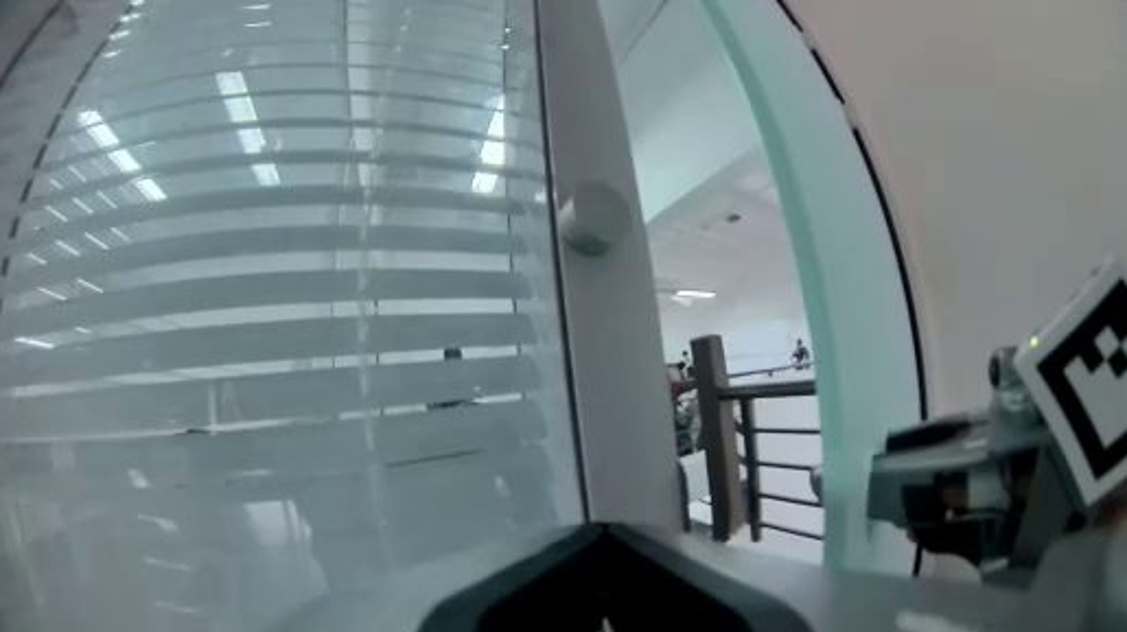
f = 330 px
Q1. Where along the depth axis is the railing located at (716, 442), counting from the camera? A rough figure will do.
A1. The railing located at (716, 442) is at a depth of 1.64 m.

Q2. Hey, how wide's the small round knob located at (591, 217)? A rough figure will do.
A2. The true width of the small round knob located at (591, 217) is 0.03 m.

Q3. Work out how far the small round knob located at (591, 217) is from the camera's viewpoint. A rough figure will do.
A3. The small round knob located at (591, 217) has a depth from the camera of 0.12 m.

